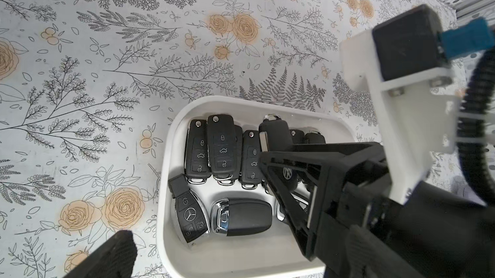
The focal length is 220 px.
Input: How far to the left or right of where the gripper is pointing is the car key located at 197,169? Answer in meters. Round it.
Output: left 0.05
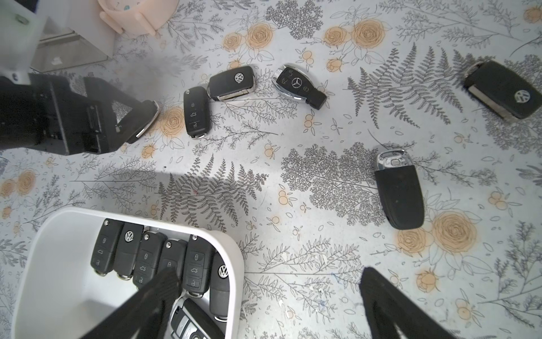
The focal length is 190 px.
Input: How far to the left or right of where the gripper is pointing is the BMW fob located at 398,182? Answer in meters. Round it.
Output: right 0.14
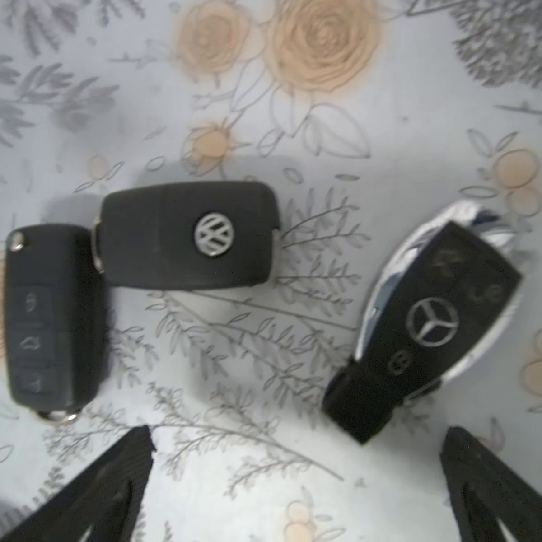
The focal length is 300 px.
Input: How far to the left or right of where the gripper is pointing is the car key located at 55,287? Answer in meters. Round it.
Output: left 0.09
